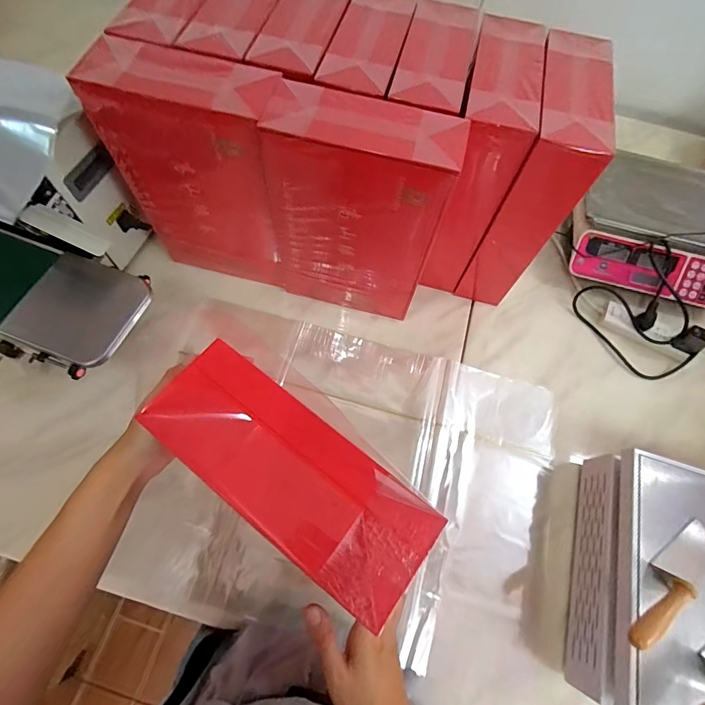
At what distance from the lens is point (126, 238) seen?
2.400 feet

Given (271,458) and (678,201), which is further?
(678,201)

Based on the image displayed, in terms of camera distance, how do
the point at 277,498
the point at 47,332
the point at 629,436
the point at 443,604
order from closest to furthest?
1. the point at 277,498
2. the point at 443,604
3. the point at 47,332
4. the point at 629,436

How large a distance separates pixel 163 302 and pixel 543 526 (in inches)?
29.84

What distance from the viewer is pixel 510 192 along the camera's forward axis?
0.553m

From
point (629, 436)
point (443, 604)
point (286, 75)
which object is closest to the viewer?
point (286, 75)

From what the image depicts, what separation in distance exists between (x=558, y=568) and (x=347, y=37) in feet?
2.689

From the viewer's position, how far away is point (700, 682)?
445 millimetres

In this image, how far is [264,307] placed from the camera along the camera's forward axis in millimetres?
760

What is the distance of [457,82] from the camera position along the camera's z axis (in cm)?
50.1

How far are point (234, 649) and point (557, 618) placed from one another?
456 millimetres

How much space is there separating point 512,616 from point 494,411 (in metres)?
0.308

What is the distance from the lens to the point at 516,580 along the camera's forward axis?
23.17 inches

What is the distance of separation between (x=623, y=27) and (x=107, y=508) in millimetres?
1373

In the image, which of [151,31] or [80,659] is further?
[80,659]

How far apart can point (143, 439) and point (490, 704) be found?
1.883 feet

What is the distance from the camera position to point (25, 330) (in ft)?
1.957

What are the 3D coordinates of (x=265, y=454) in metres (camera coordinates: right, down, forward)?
(-0.069, 0.080, 0.310)

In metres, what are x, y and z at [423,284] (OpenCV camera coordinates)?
(0.136, -0.132, 0.757)

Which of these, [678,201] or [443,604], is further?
[678,201]

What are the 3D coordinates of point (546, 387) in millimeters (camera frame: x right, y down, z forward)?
(356, 65, 722)

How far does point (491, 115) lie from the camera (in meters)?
0.479

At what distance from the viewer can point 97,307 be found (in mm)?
670
